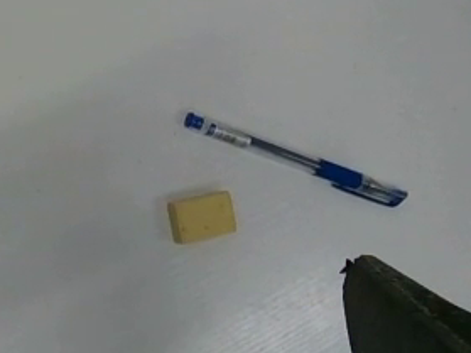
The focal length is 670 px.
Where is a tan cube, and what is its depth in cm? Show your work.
Position in the image: (200, 215)
Edges: (169, 223), (234, 211)
Size in the image = √((234 - 169)² + (223 - 211)²) = 66 px
True size ≈ 3.6 cm
Depth = focal length × true size / size in the image = 670 × 3.6 / 66 = 36.5 cm
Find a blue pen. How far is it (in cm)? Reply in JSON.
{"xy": [299, 161], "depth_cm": 37.9}
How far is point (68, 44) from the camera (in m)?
0.331
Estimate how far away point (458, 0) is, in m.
0.432
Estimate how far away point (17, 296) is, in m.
0.319
